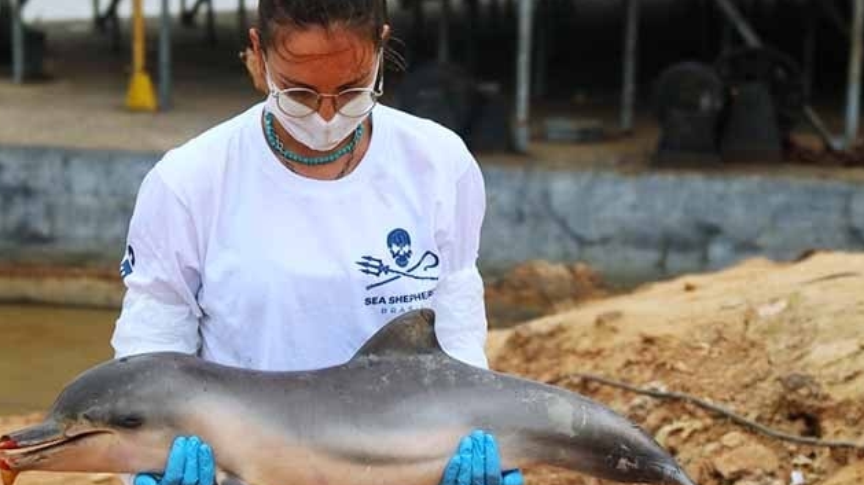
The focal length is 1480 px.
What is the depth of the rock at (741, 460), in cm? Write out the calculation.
Edges: (712, 466), (776, 455)
True size ≈ 23.2 cm
Size in the image = sqrt((776 - 712)^2 + (466 - 455)^2) = 65 px
Depth = focal length * true size / size in the image = 1480 * 23.2 / 65 = 528.2 cm
